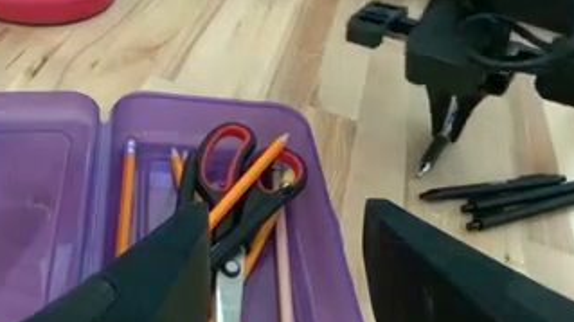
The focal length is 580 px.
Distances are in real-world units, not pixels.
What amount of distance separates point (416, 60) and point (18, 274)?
274 mm

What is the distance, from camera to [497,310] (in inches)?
2.70

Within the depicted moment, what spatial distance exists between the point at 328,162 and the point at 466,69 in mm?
128

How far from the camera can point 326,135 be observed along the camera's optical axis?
1.559 feet

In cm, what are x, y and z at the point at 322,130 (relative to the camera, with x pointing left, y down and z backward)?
(-2.8, -2.5, -47.7)

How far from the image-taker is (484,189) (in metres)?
0.465

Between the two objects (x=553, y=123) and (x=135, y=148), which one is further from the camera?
(x=553, y=123)

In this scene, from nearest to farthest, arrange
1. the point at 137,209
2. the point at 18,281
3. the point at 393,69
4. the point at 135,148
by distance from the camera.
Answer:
the point at 18,281, the point at 137,209, the point at 135,148, the point at 393,69

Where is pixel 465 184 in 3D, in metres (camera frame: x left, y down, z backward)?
(-0.140, 0.018, -0.477)

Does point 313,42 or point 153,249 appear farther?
point 313,42

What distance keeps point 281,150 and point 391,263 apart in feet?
1.002

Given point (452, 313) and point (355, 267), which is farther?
point (355, 267)

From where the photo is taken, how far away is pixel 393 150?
1.586 ft

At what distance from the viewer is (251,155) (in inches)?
15.72

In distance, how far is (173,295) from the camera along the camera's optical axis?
0.071m

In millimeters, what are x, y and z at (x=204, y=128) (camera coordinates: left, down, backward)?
(60, -23, -414)

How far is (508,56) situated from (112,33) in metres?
0.322

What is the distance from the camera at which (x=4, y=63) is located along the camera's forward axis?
0.437 meters

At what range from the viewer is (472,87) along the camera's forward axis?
1.271ft

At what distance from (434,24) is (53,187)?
0.270 meters

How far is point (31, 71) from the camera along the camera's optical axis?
441mm

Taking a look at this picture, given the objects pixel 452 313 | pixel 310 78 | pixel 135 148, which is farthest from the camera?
pixel 310 78

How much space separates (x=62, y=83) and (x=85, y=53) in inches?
1.66
